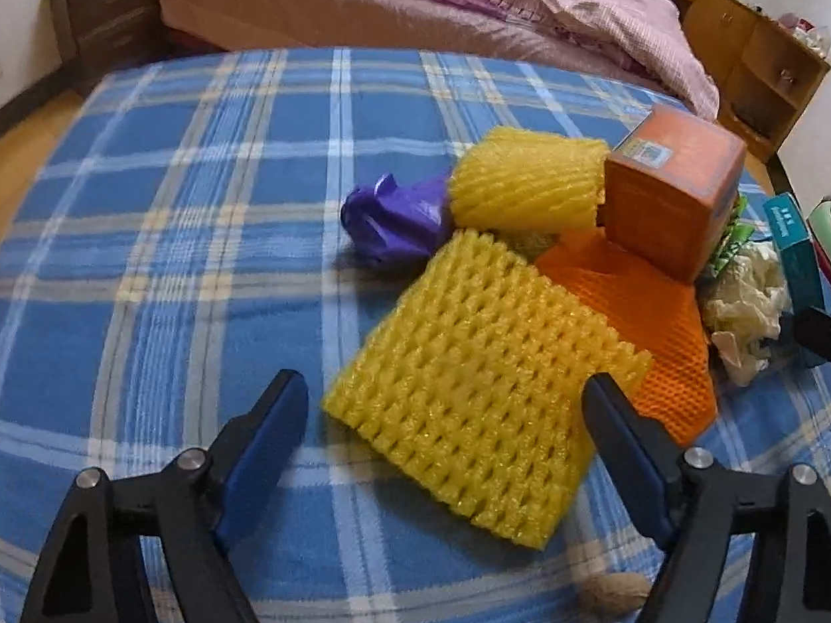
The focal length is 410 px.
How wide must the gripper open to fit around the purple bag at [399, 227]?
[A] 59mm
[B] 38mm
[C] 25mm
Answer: B
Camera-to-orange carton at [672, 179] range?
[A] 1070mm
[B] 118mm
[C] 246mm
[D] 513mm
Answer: B
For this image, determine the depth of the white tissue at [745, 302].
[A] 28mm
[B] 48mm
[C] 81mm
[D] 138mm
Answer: D
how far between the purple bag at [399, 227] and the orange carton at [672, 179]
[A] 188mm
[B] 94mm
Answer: B
